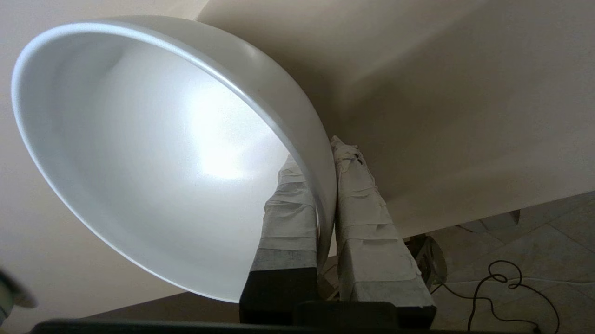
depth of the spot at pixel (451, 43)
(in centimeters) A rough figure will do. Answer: I'd say 11 centimeters.
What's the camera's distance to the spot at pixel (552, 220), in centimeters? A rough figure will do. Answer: It's roughly 104 centimeters from the lens.
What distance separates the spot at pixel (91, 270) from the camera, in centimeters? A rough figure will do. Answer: That's 33 centimeters.
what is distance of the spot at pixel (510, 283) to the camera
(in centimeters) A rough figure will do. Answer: 123 centimeters.
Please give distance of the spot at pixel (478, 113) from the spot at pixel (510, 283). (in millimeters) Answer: Just about 1472 millimeters.
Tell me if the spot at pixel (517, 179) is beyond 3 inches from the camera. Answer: yes
